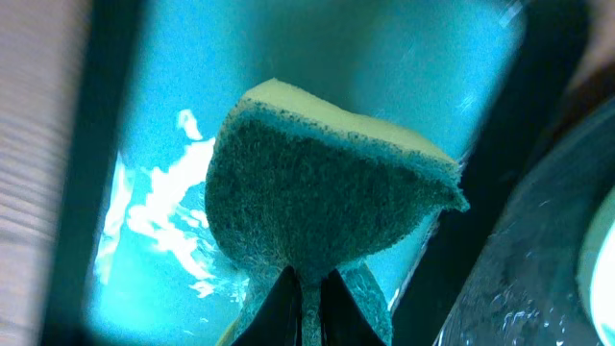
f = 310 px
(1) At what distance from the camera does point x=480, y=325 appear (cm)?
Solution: around 21.0 centimeters
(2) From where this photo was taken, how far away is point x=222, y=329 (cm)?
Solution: around 19.0 centimeters
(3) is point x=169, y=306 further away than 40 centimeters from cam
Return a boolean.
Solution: false
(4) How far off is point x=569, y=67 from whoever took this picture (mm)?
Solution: around 168 millimeters
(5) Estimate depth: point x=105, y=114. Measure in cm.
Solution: around 15.0 centimeters
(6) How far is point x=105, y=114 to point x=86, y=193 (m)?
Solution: around 0.043 meters
